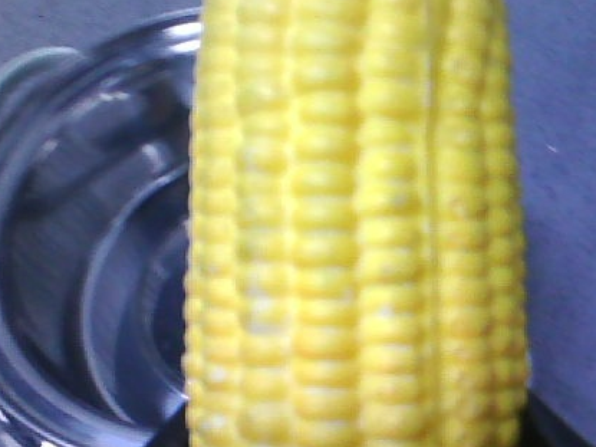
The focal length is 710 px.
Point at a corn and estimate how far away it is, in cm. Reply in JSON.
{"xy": [356, 360], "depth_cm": 7.7}
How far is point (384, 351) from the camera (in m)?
0.077
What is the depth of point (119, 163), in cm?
39.1
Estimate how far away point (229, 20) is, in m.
0.085
